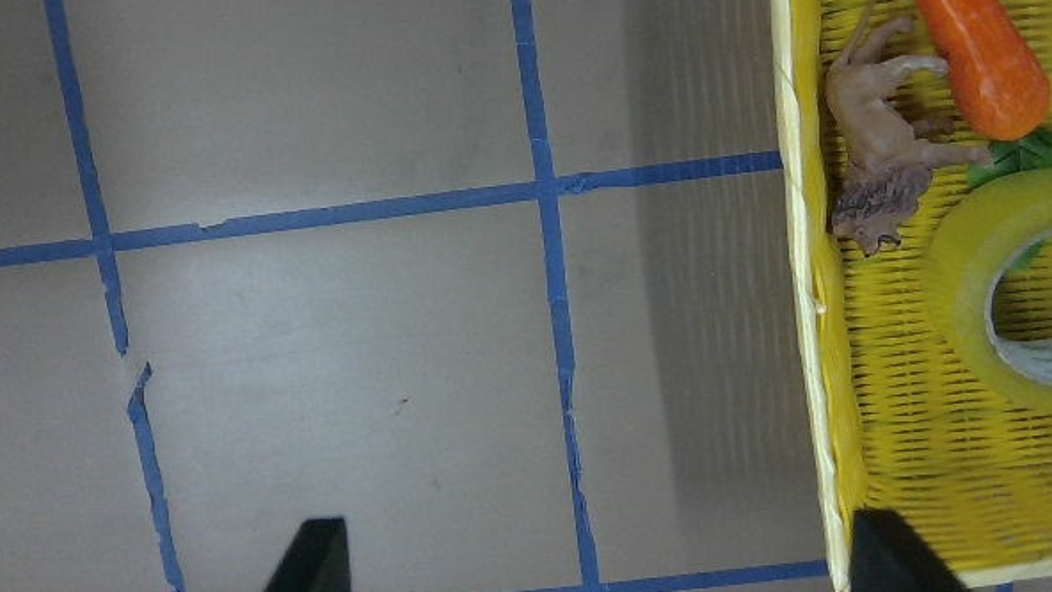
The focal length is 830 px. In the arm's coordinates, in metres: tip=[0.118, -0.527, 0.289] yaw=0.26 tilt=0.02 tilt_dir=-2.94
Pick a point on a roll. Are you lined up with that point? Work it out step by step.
Roll: at (1017, 210)
Where the gripper would land: (569, 279)
Offset right in the image ≈ 0.206 m
Offset up in the image ≈ 0.038 m
Image right, in the arm's axes = (cos(yaw), sin(yaw)) = (cos(0.26), sin(0.26)) = (0.966, 0.257)
Image up, in the arm's axes = (-sin(yaw), cos(yaw)) = (-0.257, 0.966)
Move = offset right × image right + offset up × image up = 0.206 × (0.966, 0.257) + 0.038 × (-0.257, 0.966) = (0.189, 0.090) m
New position = tip + move = (0.118, -0.527) + (0.189, 0.090) = (0.307, -0.437) m
Length of the move = √(0.189² + 0.090²) = 0.209 m
Lined up (within 0.02 m)? 0.209 ≥ 0.02, so no
